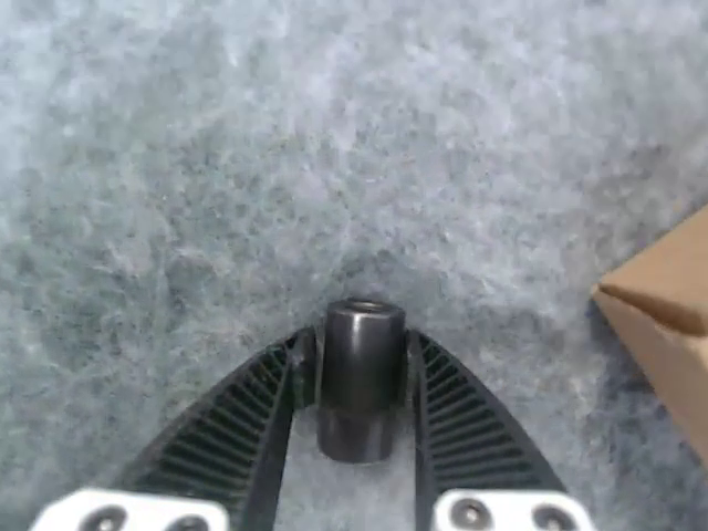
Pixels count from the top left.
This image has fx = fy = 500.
[request] camera to the black sleeve at x=360, y=377 distance pls
Report lengths in centimeters. A rough figure will do. Leave out the unit.
[reply] 12
[request] camera to the surface at x=520, y=245 distance pls
Report lengths in centimeters. A rough figure will do. Leave out the unit.
[reply] 13
[request] i need the depth for the surface at x=190, y=39
Report lengths in centimeters. A rough figure will do. Leave out the unit.
[reply] 12
[request] How far off is the surface at x=227, y=60 from whoever took this picture? Report lengths in centimeters. A rough figure will do. Leave out the unit.
[reply] 13
[request] Guess how far the surface at x=495, y=191 is from the lens. Report lengths in centimeters. A rough figure will do. Leave out the unit.
[reply] 13
[request] Estimate how far from the lens the surface at x=353, y=374 is. Report lengths in centimeters. A rough figure will do. Leave out the unit.
[reply] 12
[request] Find the depth of the surface at x=423, y=28. Report lengths in centimeters. A rough figure will do. Leave out the unit.
[reply] 13
